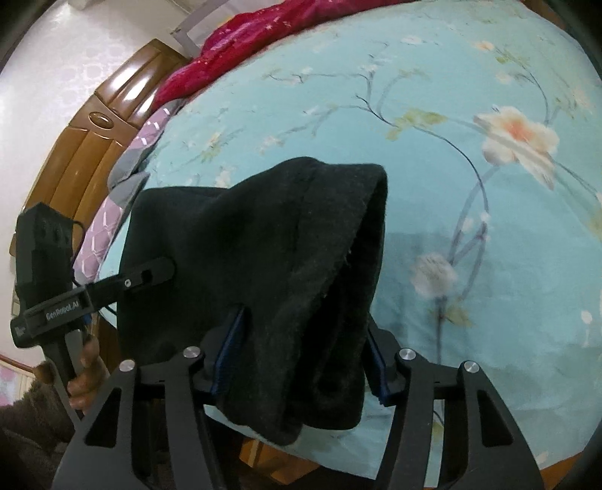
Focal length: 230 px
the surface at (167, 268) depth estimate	0.137 m.
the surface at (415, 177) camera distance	0.177 m.
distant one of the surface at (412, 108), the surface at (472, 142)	The surface at (412, 108).
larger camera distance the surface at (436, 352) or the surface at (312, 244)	The surface at (436, 352).
